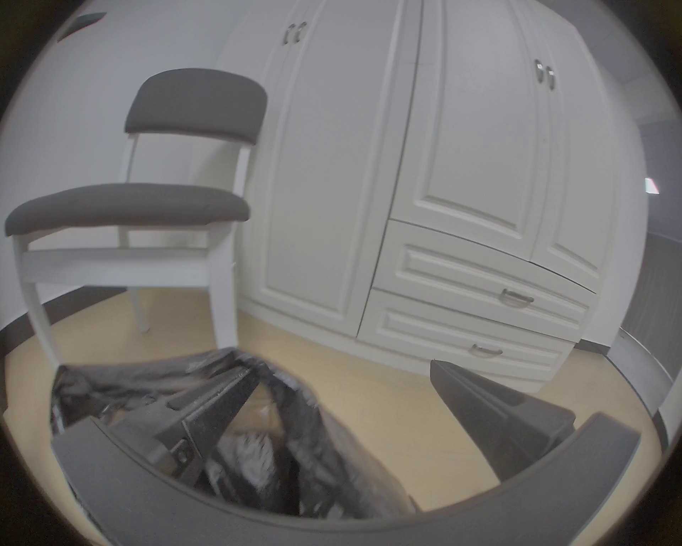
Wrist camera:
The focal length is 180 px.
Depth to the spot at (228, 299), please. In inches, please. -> Approximately 7.1 in.
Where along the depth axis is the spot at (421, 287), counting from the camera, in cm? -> Approximately 45.0 cm.
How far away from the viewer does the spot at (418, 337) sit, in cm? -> Approximately 49.8 cm.
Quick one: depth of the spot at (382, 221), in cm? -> Approximately 43.5 cm.
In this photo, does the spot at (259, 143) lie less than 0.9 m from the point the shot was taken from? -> Yes.
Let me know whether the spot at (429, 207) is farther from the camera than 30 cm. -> Yes.
